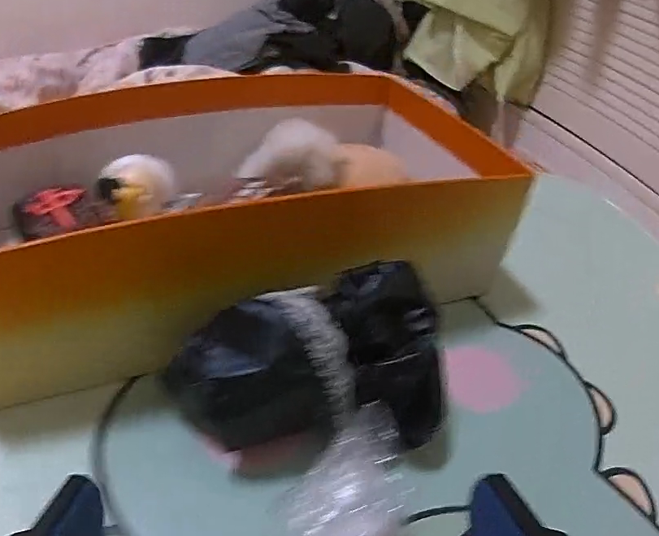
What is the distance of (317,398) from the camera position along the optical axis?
0.429 ft

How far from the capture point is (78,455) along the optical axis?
0.139 meters

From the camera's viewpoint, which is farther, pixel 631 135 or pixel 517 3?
pixel 517 3

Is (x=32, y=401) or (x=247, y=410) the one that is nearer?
(x=247, y=410)

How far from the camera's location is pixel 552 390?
190 mm

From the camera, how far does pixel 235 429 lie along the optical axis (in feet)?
0.432

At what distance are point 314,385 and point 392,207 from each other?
70mm

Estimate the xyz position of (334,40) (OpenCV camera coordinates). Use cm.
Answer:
(2.0, -53.2, 108.6)

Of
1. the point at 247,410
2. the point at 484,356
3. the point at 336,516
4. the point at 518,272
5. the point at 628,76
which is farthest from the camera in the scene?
the point at 628,76

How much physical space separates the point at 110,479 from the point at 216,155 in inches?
7.08

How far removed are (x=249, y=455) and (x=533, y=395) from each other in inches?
4.53

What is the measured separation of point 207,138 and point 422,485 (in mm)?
199

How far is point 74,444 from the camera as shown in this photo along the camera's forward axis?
0.142 meters

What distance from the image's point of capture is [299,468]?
0.149 metres

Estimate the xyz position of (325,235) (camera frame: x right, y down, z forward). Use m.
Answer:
(-0.001, -0.011, 0.163)

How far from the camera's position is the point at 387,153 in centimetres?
27.3

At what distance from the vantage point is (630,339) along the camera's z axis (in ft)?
0.743
